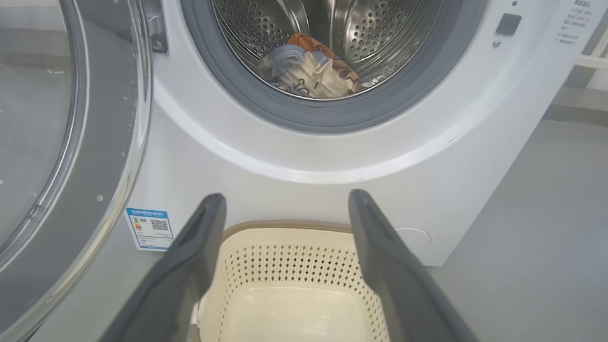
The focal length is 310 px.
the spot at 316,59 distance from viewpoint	0.455 m
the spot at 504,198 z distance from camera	0.809 m
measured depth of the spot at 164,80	0.357 m
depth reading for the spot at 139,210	0.480 m
